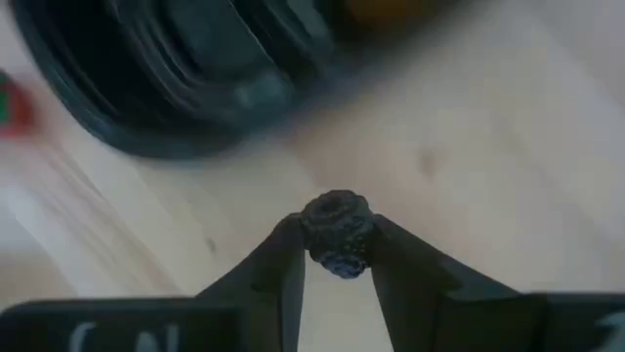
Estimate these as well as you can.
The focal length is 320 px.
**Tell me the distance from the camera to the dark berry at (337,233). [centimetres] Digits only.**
9.0

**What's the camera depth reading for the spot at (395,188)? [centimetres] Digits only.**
16.5

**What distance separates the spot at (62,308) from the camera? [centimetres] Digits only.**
3.6

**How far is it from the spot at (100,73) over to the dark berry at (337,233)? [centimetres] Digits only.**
13.9

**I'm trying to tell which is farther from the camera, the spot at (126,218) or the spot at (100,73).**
spot at (126,218)

